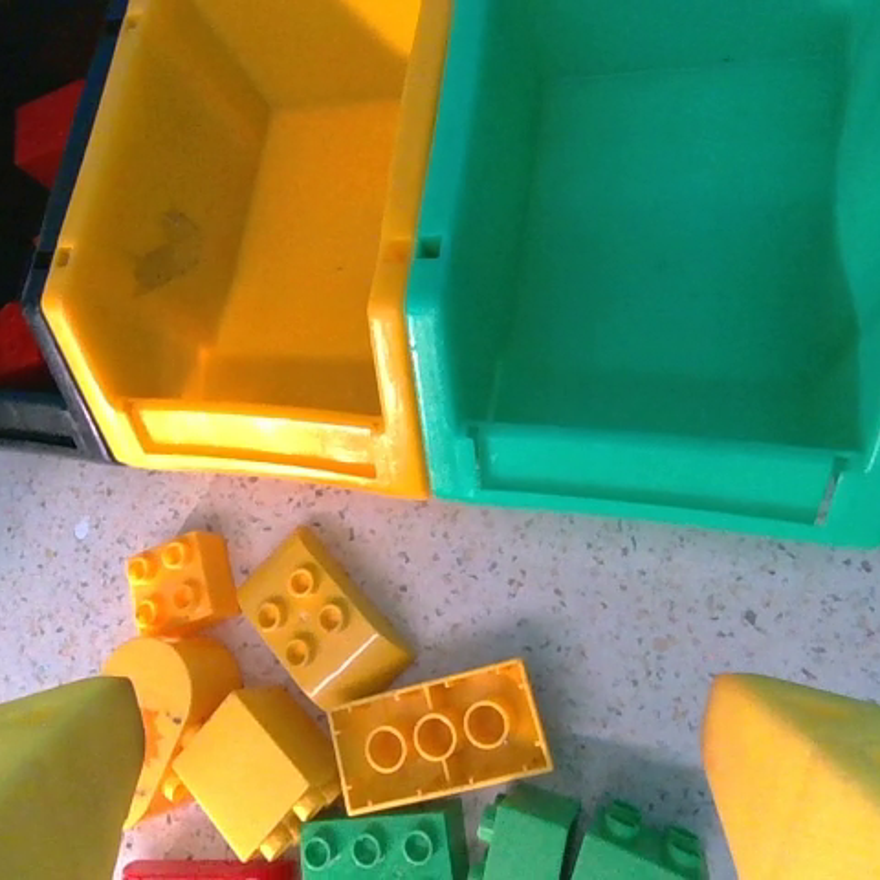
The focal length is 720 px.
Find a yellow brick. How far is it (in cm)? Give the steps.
Position in the image: (453, 734)
Edges: (337, 763), (537, 714)
Span in pixels = √((537 - 337)² + (763 - 714)²) = 206 px
Physical span ≈ 6.3 cm
Distance = focal length · physical span / span in pixels = 720 · 6.3 / 206 = 22.0 cm
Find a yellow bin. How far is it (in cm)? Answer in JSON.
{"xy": [220, 303], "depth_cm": 29.3}
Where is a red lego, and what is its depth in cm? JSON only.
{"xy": [46, 118], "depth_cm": 31.7}
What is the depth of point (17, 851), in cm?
6.6
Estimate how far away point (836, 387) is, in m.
0.197
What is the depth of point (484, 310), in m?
0.217
